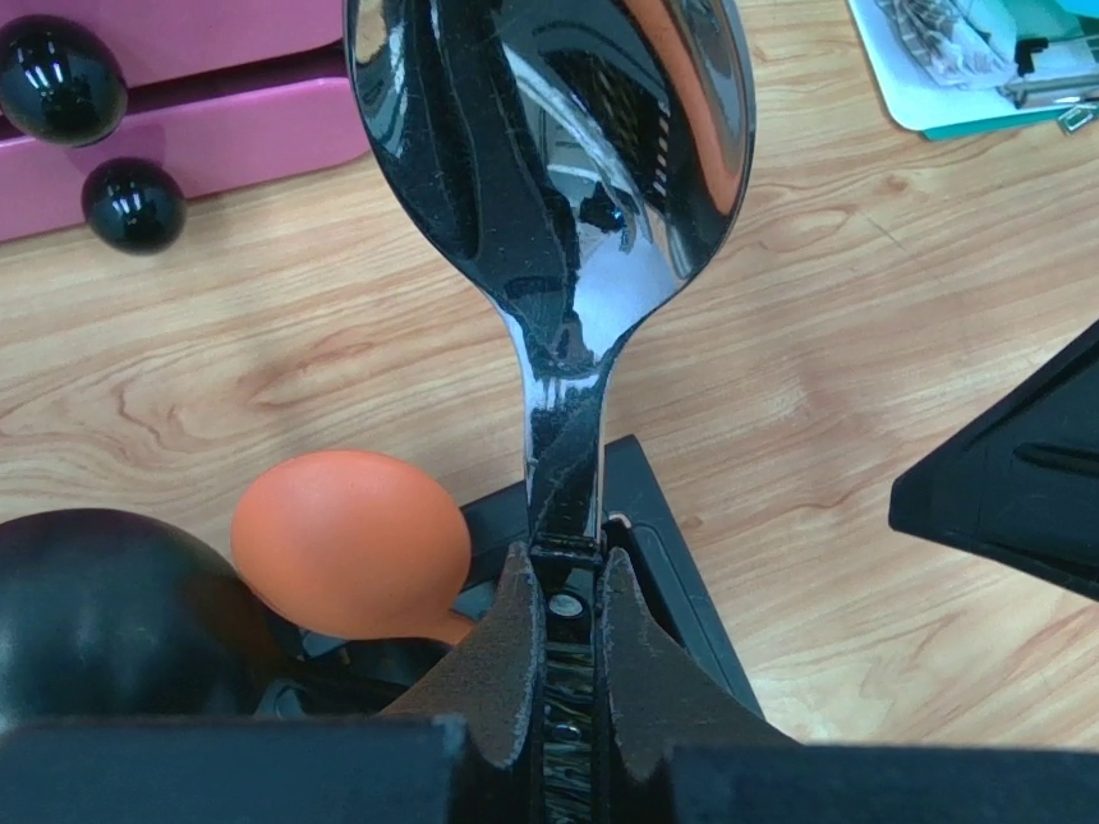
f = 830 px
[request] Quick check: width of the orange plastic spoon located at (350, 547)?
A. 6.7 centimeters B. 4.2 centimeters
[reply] B
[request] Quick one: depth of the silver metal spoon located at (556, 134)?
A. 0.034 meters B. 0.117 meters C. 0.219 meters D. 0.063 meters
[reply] B
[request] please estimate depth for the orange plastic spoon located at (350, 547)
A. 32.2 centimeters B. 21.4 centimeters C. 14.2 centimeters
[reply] C
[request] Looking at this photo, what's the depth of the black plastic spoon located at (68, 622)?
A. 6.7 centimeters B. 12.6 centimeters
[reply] B
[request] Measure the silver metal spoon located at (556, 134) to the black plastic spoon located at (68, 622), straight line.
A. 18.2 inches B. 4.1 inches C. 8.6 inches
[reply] B
